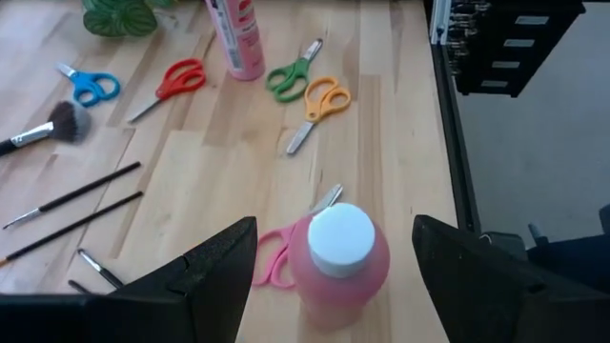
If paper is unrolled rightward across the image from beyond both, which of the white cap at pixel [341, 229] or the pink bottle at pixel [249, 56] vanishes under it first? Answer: The pink bottle.
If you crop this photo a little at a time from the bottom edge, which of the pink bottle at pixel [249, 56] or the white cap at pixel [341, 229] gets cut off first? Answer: The white cap.
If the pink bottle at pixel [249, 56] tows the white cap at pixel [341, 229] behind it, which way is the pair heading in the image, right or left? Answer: Left.
